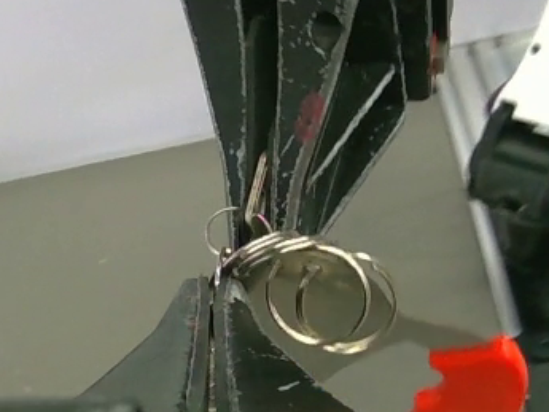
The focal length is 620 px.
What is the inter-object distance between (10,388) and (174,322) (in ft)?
1.831

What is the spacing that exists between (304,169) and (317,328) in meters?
0.043

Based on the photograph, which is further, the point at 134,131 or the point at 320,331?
the point at 134,131

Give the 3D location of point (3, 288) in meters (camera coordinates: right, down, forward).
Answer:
(-0.312, 0.096, 0.688)

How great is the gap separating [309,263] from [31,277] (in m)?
0.605

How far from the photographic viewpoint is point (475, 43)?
0.762m

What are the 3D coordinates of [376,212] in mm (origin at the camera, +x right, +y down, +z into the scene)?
(99, 6, 628)

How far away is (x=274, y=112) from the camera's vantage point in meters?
0.166

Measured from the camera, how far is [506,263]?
0.540 m

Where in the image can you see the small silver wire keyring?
[327, 295]

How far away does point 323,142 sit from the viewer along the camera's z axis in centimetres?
17.9

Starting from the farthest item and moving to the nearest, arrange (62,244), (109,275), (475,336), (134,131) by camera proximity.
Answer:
(134,131) > (62,244) > (109,275) > (475,336)

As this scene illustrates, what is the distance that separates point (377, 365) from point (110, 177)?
426 millimetres

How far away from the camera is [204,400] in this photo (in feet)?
0.262

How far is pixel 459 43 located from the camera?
0.768m

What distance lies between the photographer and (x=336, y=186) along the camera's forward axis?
0.195 metres

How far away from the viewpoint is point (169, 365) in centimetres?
9.1

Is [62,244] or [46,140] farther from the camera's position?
[46,140]
